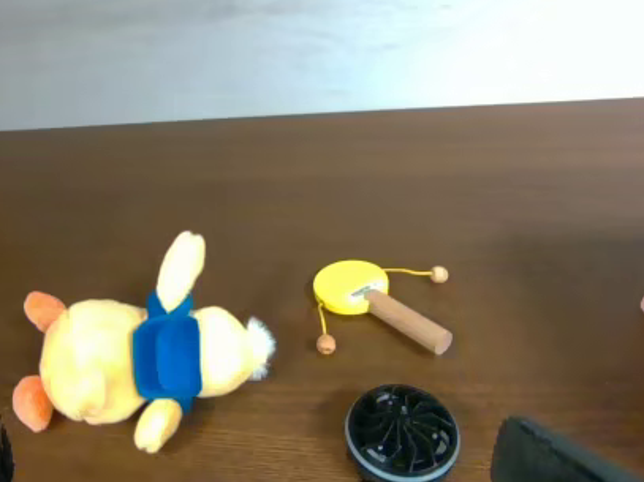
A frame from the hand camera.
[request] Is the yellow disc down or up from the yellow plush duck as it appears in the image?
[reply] up
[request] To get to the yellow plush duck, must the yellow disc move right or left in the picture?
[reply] left
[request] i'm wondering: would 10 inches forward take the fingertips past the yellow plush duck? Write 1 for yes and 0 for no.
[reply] 1
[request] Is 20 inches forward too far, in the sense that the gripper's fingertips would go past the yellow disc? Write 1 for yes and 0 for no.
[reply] 1
